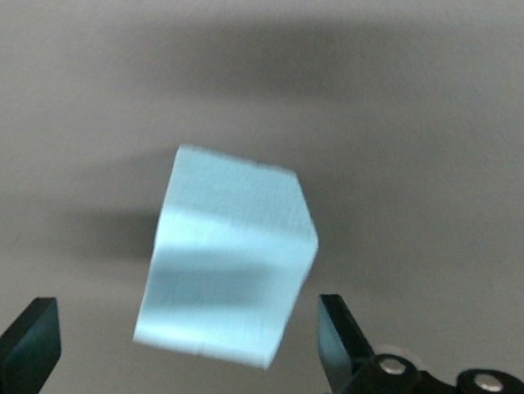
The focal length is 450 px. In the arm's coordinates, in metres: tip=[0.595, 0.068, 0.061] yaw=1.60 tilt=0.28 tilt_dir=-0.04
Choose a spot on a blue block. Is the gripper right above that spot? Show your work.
Blue block: at (235, 234)
Where the gripper would land: (190, 319)
Offset right in the image: about 0.017 m
Offset up in the image: about 0.037 m
Image right, in the arm's axes = (cos(yaw), sin(yaw)) = (cos(1.60), sin(1.60)) = (-0.029, 1.000)
Image up, in the arm's axes = (-sin(yaw), cos(yaw)) = (-1.000, -0.029)
Move = offset right * image right + offset up * image up = 0.017 * (-0.029, 1.000) + 0.037 * (-1.000, -0.029) = (-0.037, 0.016) m
Goal = tip + move = (0.595, 0.068) + (-0.037, 0.016) = (0.558, 0.084) m
Distance to move = sqrt((-0.037)^2 + 0.016^2) = 0.040 m
Lined up (within 0.02 m)? 0.040 >= 0.02, so no
